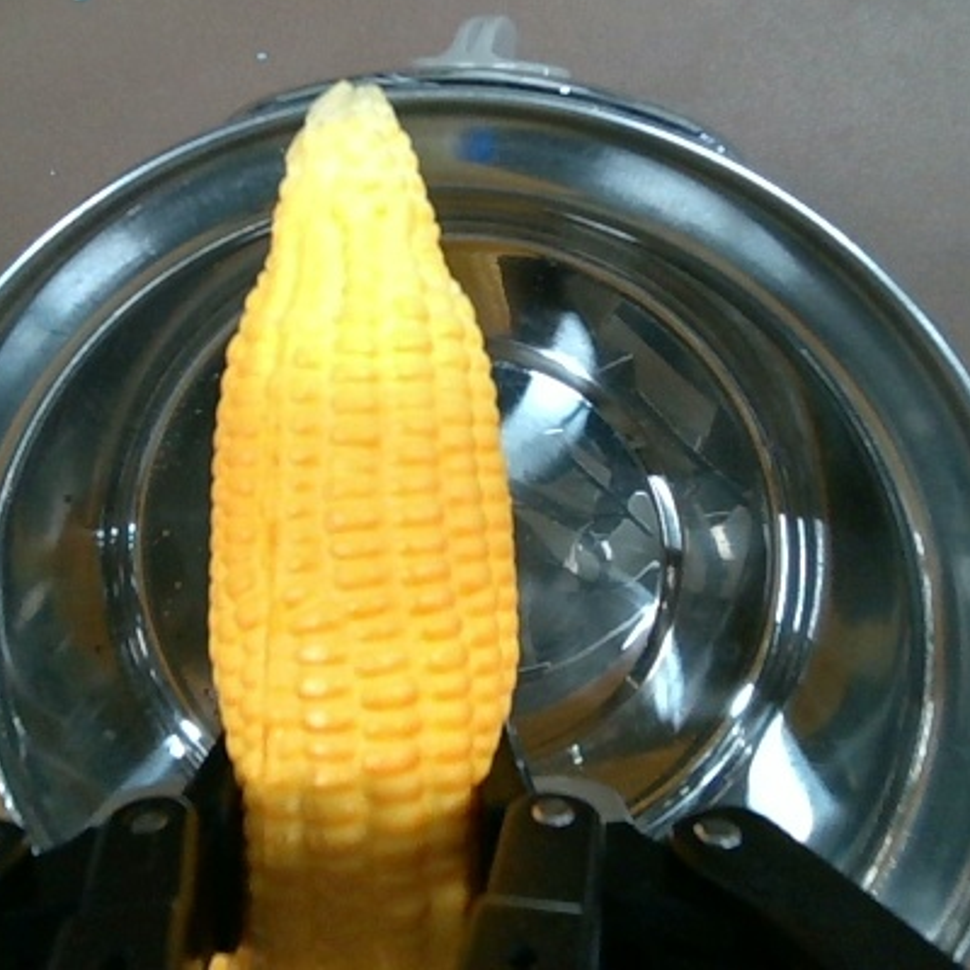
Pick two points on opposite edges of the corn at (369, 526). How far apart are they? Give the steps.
True span ≈ 3.8 cm
Edges: (212, 526), (510, 526)
Span in the image = 510 - 212 = 298 px
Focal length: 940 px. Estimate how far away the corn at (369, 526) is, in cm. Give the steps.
Depth = focal length × true span / span in the image = 940 × 3.8 / 298 = 12.0 cm
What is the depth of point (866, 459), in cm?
19.4
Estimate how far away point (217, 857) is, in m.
0.123
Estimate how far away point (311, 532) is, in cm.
11.3
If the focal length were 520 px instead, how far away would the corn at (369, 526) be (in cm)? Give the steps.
Depth = focal length × true span / span in the image = 520 × 3.8 / 298 = 6.6 cm
